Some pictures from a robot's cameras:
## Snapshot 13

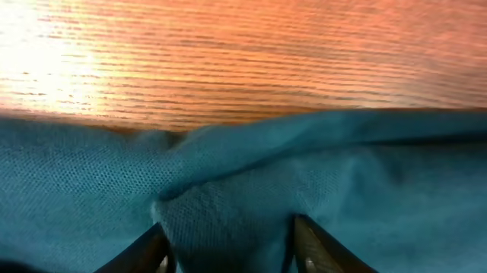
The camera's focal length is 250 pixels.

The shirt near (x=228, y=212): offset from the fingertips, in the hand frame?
0.005 metres left, then 0.009 metres up, then 0.002 metres back
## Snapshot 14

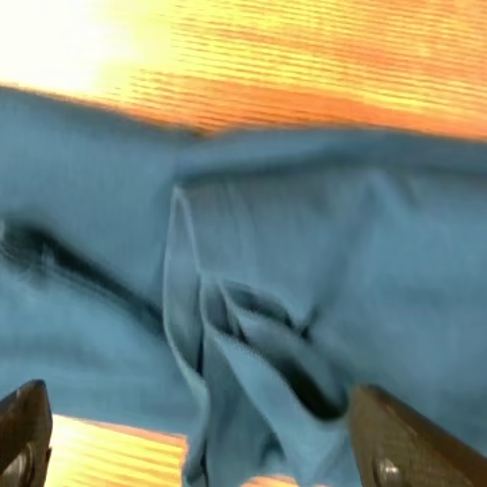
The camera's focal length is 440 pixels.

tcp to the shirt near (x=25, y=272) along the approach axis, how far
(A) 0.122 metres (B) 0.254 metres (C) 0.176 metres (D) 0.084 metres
A
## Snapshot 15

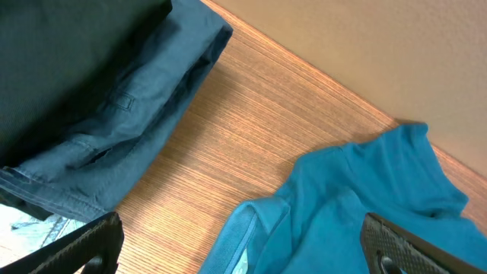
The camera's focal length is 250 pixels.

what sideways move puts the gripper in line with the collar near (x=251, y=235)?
0.010 metres right
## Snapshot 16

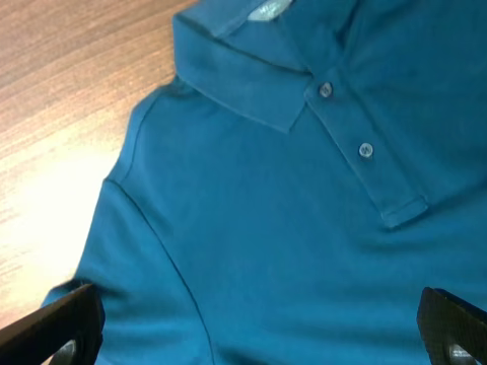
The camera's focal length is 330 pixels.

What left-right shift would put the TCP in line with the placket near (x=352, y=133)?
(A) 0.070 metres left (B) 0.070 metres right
B
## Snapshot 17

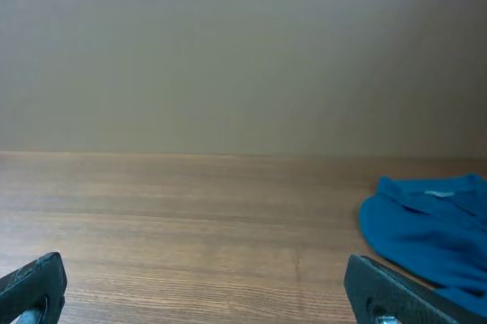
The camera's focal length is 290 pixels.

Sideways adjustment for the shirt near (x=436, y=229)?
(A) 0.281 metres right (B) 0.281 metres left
A
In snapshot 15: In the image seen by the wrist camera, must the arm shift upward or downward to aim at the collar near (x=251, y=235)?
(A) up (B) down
B
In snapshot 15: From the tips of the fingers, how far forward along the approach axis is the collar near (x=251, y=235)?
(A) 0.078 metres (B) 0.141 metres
B
